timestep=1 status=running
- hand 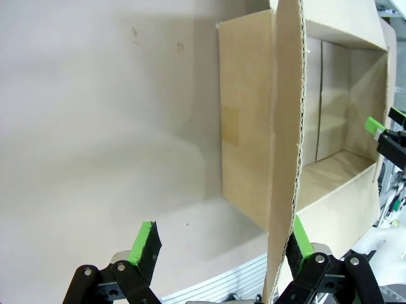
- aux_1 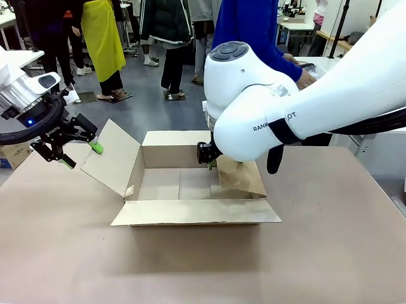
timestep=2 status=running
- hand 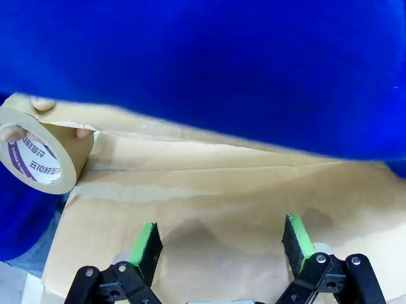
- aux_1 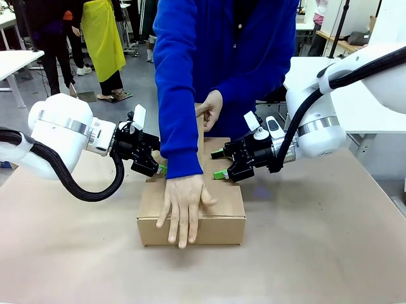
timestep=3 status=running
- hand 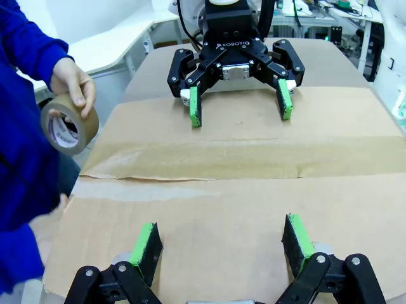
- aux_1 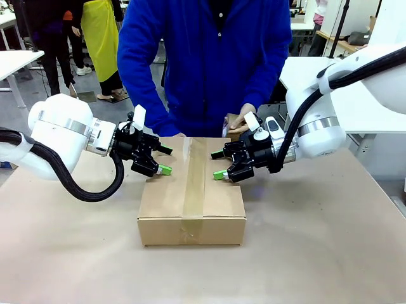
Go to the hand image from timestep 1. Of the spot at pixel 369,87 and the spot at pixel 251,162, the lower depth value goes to the spot at pixel 251,162.
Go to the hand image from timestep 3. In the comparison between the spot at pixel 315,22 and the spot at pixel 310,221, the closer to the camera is the spot at pixel 310,221.
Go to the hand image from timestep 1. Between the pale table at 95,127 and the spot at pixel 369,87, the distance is 51.5 cm.
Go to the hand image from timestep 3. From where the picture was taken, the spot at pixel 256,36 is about 24.3 cm away.
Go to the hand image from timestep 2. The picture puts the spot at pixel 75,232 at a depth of 17.7 cm.
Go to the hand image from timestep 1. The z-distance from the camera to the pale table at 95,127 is 23.6 cm.
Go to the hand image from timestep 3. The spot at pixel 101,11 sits 158.6 cm from the camera.
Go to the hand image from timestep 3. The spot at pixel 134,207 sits 17.0 cm from the camera.
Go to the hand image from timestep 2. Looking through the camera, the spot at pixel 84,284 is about 8.2 cm away.
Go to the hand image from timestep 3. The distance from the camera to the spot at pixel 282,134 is 20.9 cm.
